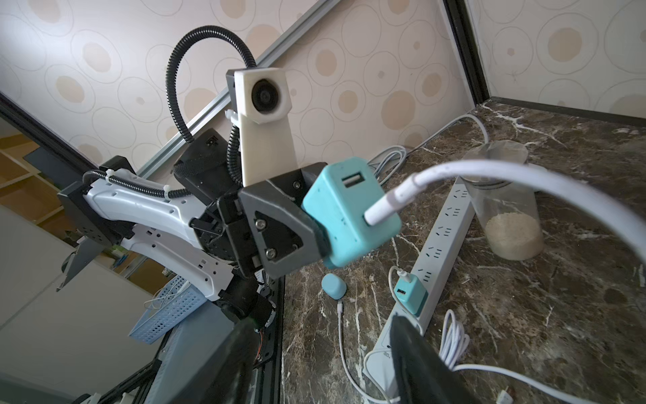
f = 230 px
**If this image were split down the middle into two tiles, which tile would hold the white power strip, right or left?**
Right.

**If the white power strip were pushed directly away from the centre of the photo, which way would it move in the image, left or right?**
Right.

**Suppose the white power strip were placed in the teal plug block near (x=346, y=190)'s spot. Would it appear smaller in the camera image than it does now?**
No.

